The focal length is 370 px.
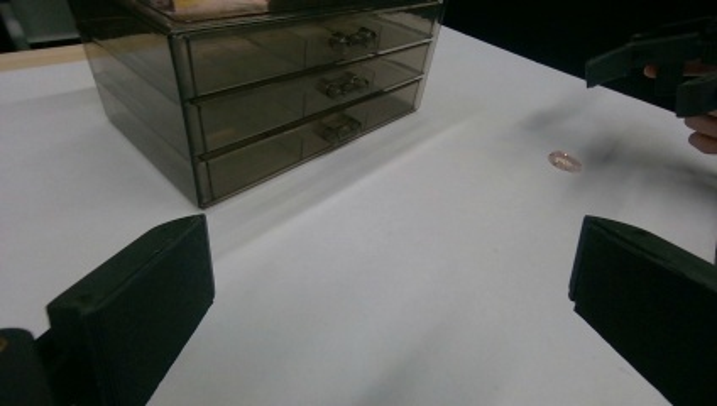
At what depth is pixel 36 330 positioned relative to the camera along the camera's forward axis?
16.1 centimetres

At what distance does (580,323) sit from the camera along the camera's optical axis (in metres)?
0.206

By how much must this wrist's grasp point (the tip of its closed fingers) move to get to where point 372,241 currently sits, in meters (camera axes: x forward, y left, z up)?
(0.116, 0.001, -0.016)

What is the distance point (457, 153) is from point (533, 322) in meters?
0.162

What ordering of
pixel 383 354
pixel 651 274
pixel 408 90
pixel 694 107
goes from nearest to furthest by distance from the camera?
pixel 651 274, pixel 383 354, pixel 694 107, pixel 408 90

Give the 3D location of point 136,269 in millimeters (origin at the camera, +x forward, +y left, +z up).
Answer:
(63, 38, -11)

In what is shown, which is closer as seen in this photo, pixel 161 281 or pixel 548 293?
pixel 161 281

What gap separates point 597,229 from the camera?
78mm

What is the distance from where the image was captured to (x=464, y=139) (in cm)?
34.1

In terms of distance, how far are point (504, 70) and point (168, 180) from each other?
44.1 centimetres

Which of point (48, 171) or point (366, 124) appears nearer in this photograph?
point (48, 171)

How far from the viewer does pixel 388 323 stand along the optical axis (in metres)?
0.189

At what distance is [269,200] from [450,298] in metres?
0.129

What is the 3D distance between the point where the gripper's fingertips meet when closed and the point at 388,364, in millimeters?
91

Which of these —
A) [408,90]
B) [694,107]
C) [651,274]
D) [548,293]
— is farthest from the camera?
[408,90]

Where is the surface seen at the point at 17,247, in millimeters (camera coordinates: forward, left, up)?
(189, 177, -23)

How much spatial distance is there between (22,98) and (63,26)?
5.270ft

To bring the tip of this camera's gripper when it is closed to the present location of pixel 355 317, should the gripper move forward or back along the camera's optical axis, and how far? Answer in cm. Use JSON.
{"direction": "forward", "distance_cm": 7.6}

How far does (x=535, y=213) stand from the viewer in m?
0.274

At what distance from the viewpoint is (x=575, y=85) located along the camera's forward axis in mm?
492

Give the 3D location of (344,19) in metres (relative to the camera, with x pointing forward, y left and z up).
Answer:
(0.228, 0.009, 0.115)

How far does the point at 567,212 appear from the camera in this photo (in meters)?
0.281

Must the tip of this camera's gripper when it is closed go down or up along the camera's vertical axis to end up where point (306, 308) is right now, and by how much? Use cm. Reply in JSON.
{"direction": "down", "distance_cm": 4.7}

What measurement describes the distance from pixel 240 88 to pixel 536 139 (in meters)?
0.290

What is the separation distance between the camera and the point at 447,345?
184 millimetres

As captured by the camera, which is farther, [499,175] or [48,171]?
[499,175]

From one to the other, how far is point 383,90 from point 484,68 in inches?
9.97
